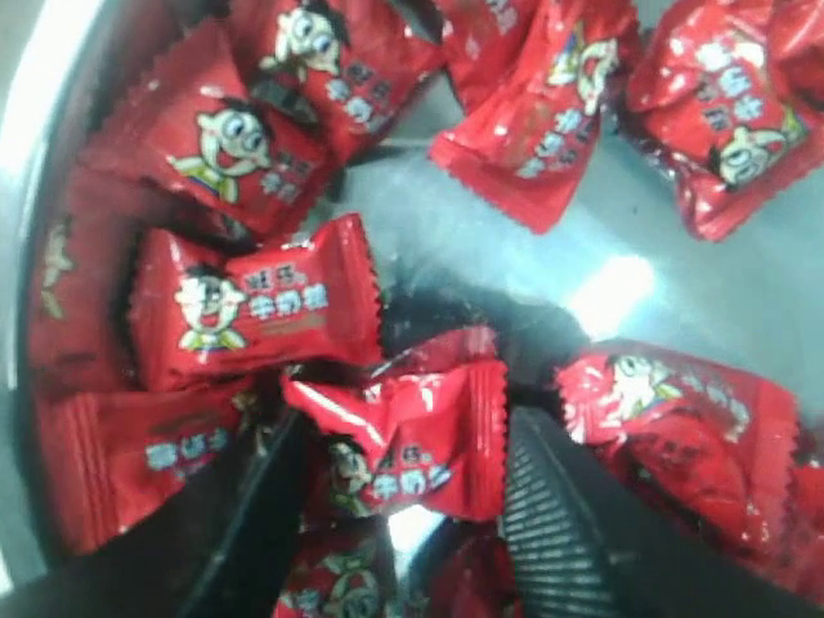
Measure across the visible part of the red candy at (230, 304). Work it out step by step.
Real size: about 4.2 cm
Edges: (131, 312), (376, 293)
Size in the image = sqrt((376 - 131)^2 + (312 - 293)^2) = 246 px
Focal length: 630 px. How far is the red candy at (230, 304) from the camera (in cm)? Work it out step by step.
Depth = focal length * real size / size in the image = 630 * 4.2 / 246 = 10.8 cm
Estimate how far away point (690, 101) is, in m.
0.105
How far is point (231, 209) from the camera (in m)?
0.104
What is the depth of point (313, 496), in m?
0.108
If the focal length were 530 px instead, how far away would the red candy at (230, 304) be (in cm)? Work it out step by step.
Depth = focal length * real size / size in the image = 530 * 4.2 / 246 = 9.0 cm
